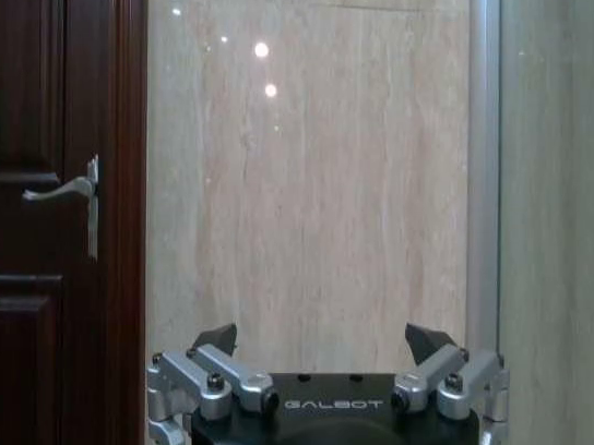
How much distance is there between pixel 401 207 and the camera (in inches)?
21.34

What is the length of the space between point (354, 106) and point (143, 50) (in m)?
0.318

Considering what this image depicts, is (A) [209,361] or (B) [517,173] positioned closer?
(A) [209,361]

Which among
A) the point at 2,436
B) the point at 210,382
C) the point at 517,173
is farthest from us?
the point at 2,436

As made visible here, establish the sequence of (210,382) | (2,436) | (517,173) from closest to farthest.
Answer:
(210,382)
(517,173)
(2,436)

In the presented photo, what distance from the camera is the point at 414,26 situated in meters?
0.540

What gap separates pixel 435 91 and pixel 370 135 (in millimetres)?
114

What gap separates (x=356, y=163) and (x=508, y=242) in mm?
240

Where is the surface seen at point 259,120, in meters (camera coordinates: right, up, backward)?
(-0.057, 0.117, -0.537)

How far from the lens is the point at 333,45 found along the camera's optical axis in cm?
53.8

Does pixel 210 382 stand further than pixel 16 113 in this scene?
No

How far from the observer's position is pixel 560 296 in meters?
0.540

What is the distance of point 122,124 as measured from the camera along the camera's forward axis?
0.516 meters

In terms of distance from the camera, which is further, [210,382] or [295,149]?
[295,149]

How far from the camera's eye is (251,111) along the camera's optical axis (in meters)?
0.537

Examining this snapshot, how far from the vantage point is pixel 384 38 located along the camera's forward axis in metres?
0.540

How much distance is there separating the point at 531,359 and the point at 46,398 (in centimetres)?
81.9

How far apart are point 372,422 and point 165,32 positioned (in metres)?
0.541

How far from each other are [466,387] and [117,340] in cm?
51.2

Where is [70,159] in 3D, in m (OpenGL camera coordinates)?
(-0.398, 0.083, -0.624)

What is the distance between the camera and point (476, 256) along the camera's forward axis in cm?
52.0

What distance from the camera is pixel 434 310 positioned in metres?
0.544

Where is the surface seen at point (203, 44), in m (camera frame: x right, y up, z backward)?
(-0.141, 0.203, -0.534)
